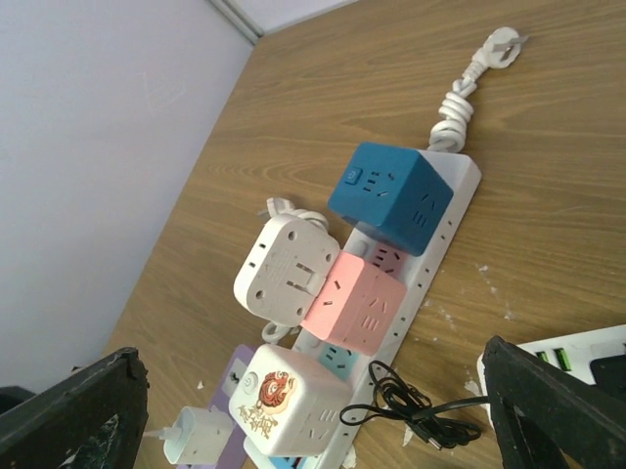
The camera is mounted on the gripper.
Q: Work out how much the end effector should move sideways and vertically to point at the purple power strip. [centimetres] Positive means right and up.
A: (-7.5, -25.6)
Q: Is the white plug at (x=281, y=277) positioned less than 9.1 cm from the arm's fingertips? Reply YES or NO.
A: NO
Q: How far ahead along the tool axis is the purple power strip from the TCP, in centimetres?
A: 15.5
